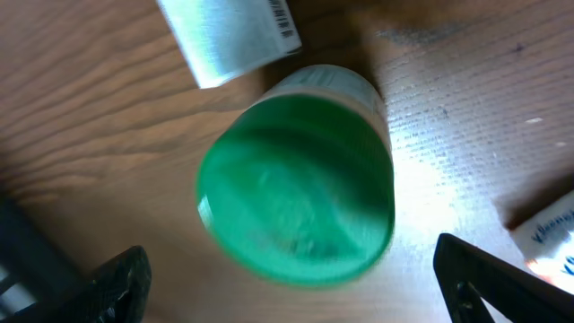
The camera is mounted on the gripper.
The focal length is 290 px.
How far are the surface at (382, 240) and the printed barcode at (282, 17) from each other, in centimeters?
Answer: about 10.1 centimeters
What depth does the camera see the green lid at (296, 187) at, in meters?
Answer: about 0.087 meters
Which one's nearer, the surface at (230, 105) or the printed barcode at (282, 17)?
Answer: the printed barcode at (282, 17)
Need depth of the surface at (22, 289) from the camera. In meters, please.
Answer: about 0.268 meters
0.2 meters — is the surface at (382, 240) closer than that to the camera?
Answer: yes
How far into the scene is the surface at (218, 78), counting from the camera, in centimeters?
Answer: about 14.3 centimeters
